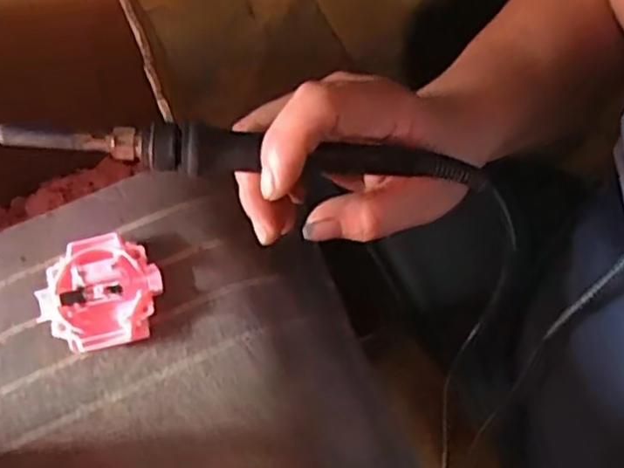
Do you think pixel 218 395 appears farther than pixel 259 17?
No

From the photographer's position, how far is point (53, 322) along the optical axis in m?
0.313

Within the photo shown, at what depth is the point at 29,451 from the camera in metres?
0.306

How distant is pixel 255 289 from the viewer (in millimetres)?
335

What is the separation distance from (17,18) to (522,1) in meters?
0.556

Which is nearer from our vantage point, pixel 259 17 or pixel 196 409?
pixel 196 409

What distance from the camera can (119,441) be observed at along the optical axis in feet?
1.005

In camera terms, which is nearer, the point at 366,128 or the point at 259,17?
the point at 366,128

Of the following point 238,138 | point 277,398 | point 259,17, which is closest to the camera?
point 238,138

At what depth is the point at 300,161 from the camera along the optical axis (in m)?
0.270

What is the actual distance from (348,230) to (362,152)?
35 mm

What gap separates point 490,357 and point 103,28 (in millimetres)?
568

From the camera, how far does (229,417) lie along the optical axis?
0.305 m

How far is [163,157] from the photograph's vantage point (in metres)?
0.277

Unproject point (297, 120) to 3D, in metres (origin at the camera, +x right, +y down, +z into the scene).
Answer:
(-0.006, -0.044, 0.267)

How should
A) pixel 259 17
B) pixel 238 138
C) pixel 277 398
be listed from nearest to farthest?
pixel 238 138, pixel 277 398, pixel 259 17

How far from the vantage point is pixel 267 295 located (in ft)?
1.106

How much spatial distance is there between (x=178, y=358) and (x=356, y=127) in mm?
133

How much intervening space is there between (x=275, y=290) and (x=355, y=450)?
0.085 metres

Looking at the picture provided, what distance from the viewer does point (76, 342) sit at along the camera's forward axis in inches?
12.26

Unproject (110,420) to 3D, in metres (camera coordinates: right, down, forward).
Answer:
(-0.090, 0.084, 0.310)

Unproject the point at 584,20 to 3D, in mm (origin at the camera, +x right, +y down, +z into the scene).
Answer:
(160, -126, 400)

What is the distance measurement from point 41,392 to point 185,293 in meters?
0.078
